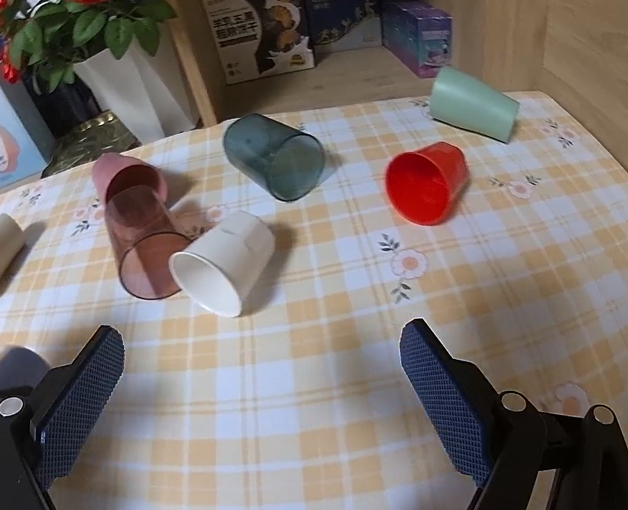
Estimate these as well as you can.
### Depth reading at the point at [226, 505]?
[a] 0.120 m
[b] 0.292 m
[c] 0.187 m
c

### Depth reading at the point at [236, 350]?
[a] 0.507 m
[b] 0.986 m
[c] 0.261 m
[d] 0.134 m
c

### Depth reading at the point at [197, 329]?
[a] 0.526 m
[b] 1.933 m
[c] 0.274 m
[d] 1.008 m
c

### Depth reading at the point at [301, 382]?
[a] 0.377 m
[b] 0.240 m
b

### Depth reading at the point at [488, 257]?
[a] 0.956 m
[b] 0.288 m
[c] 0.525 m
[d] 0.158 m
b

### Depth reading at the point at [430, 460]?
[a] 0.091 m
[b] 0.042 m
[c] 0.194 m
c

